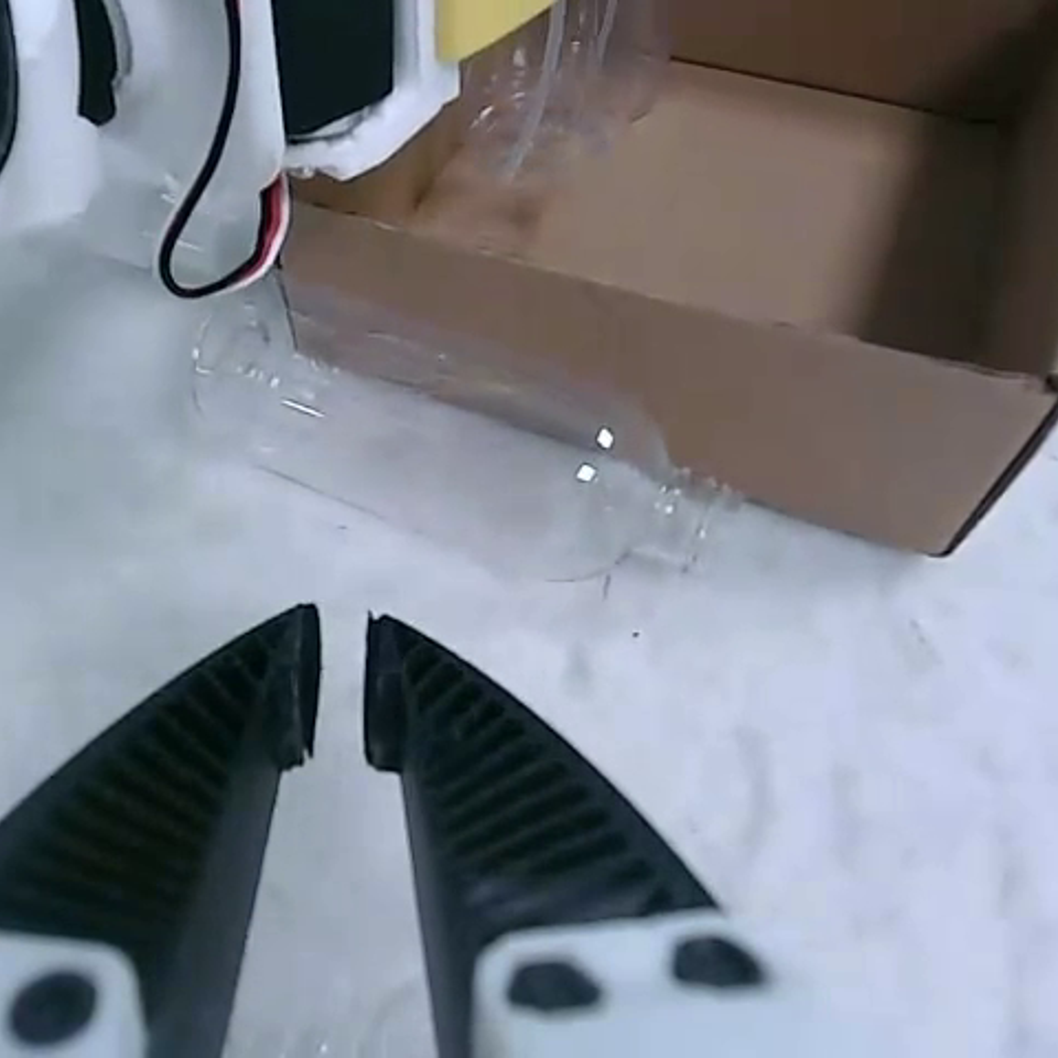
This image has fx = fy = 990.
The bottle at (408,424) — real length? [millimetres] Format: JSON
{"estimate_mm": 131}
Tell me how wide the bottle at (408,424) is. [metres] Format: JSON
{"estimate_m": 0.044}
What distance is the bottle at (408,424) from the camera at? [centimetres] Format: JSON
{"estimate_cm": 23.3}
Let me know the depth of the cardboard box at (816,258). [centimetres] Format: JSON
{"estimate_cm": 25.8}
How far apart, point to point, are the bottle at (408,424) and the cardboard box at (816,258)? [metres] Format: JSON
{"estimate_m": 0.117}
